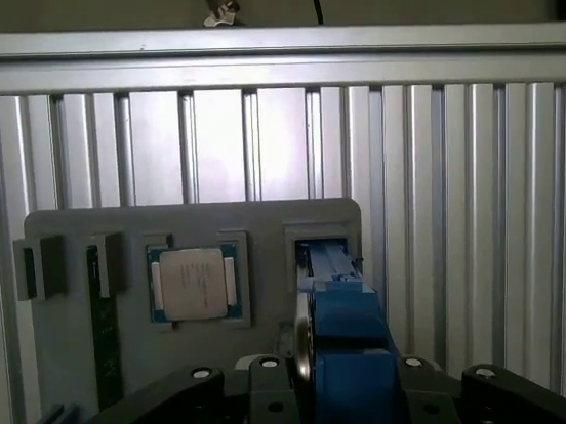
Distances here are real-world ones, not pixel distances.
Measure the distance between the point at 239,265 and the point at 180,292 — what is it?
3.7 cm

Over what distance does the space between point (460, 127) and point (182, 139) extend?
176 millimetres

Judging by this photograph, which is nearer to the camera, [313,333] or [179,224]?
[313,333]

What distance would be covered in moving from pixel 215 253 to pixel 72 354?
0.377 feet

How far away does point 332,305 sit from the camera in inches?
4.89

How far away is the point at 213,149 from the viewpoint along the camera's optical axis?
0.252m

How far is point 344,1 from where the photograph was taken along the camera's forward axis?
86.6 centimetres

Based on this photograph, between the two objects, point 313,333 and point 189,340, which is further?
point 189,340

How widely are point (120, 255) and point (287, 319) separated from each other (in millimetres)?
107

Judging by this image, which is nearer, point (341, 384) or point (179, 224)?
point (341, 384)

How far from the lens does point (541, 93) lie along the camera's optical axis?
25.2 cm

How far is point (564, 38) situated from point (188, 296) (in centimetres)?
28.1

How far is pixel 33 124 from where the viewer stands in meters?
0.252

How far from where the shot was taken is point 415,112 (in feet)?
0.826

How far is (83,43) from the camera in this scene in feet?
0.803

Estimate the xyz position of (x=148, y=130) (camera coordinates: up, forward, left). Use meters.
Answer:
(0.050, 0.251, 0.082)

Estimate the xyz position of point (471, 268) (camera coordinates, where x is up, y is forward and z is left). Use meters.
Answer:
(-0.037, 0.260, -0.124)

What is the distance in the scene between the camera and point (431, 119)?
0.827ft

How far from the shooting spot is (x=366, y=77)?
249 millimetres

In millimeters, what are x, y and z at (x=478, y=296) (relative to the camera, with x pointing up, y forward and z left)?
(-56, 260, -129)

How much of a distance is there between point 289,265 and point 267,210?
3.6cm
